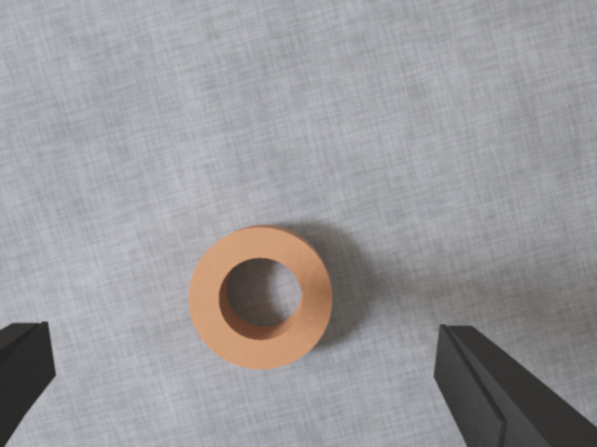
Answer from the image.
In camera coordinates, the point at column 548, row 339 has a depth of eight inches.
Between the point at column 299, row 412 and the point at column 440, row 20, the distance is seven inches.
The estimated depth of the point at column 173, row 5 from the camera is eight inches.
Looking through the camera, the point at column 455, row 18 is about eight inches away.
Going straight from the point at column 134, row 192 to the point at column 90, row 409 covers four inches.
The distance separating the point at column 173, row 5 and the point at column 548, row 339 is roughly eight inches.
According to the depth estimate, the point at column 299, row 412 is eight inches from the camera.
